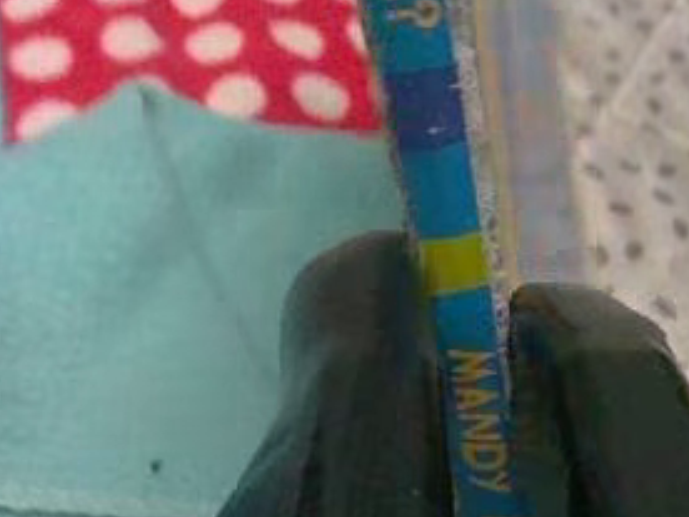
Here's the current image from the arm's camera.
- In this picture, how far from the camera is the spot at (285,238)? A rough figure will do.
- Somewhere near 26 cm.
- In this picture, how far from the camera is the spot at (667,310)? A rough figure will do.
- Approximately 27 cm.
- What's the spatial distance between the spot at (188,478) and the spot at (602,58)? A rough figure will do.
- approx 23 cm
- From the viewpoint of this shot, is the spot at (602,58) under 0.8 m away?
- yes
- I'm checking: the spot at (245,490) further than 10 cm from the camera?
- no
